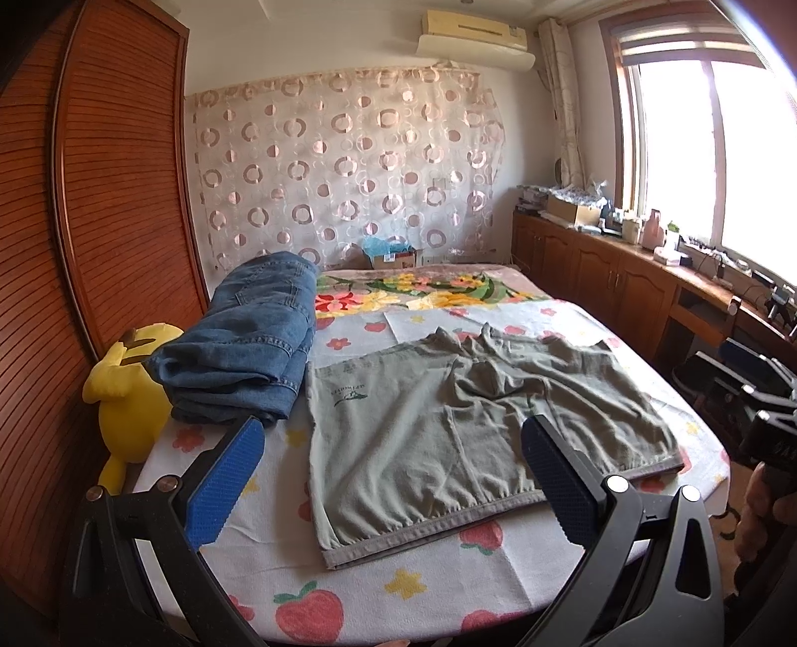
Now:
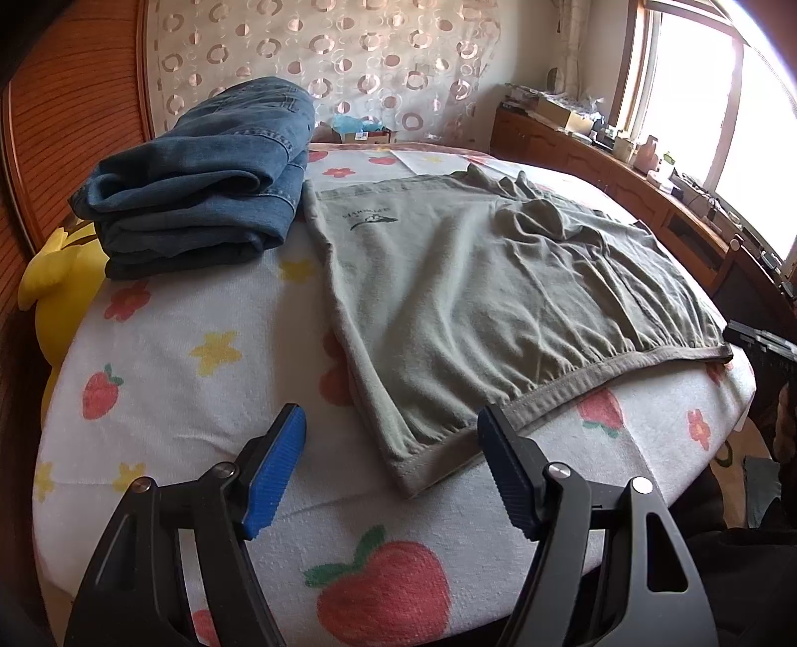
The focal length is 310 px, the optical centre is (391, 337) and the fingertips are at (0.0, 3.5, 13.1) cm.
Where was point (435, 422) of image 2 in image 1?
[351, 534]
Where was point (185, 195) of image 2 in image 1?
[223, 385]
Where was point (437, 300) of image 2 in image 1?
[370, 466]
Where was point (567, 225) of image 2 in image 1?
[509, 381]
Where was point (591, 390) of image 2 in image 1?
[473, 522]
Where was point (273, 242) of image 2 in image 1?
[281, 417]
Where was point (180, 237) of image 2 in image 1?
[222, 411]
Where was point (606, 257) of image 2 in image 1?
[547, 400]
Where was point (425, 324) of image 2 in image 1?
[358, 481]
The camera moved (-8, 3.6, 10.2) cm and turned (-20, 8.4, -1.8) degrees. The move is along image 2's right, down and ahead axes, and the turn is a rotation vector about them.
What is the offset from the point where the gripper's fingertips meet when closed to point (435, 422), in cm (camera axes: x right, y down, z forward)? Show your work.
Same point in image 1: (351, 534)
Lens distortion: large, but it has little effect on this depth
Corrected for the turn = (351, 534) rotated by (20, -8.4, 1.8) degrees = (308, 407)
Disparity in x = 308 - 435 = -127 px
Pixels from centre = 308 - 391 = -83 px
Depth = (focal length × move right - pixels from centre × move ahead) / disparity = (310 × (-8) - (-83) × 10.2) / (-127) = (-2480 - (-846.6)) / (-127) = -1633.4 / (-127) = 12.9 cm
Right of the camera = (x - centre x) × depth / focal length = (435 - 391) × 12.9 / 310 = 1.8 cm
Down from the camera = (y - centre y) × depth / focal length = (422 - 337) × 12.9 / 310 = 3.5 cm
From the fingertips = (right, down, depth) - fingertips = (1.8, 3.5, 12.9) - (0.0, 3.5, 13.1) = (1.8, 0.0, -0.2) cm
Between the fingers? yes
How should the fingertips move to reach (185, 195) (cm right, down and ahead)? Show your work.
Same point in image 1: (223, 385)
Lens distortion: too large to triangulate
Depth ≈ 14.1 cm
Right of the camera ≈ -12.4 cm
Down from the camera ≈ -8.6 cm
From the fingertips = (right, down, depth) - fingertips = (-12.4, -8.6, 14.1) - (0.0, 3.5, 13.1) = (-12.4, -12.1, 1.0) cm
Between the fingers? no
